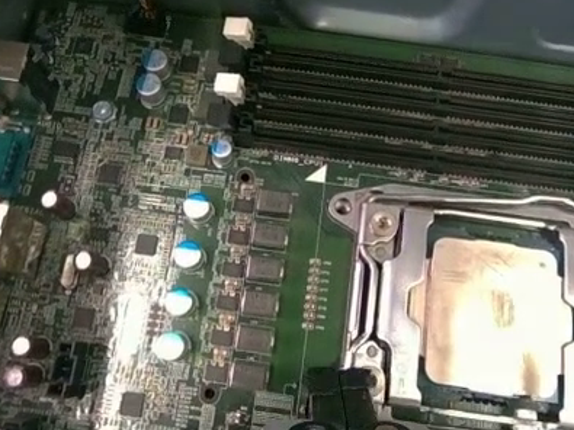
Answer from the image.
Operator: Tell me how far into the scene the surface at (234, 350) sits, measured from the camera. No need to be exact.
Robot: ~17 centimetres
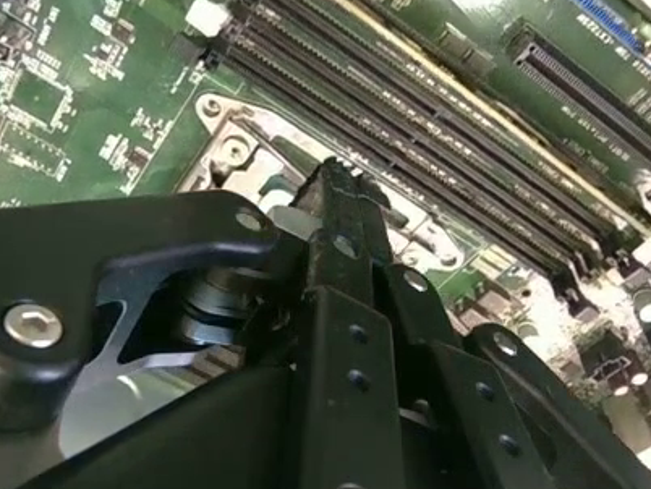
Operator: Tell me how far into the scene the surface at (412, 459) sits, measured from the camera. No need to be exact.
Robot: ~8 centimetres
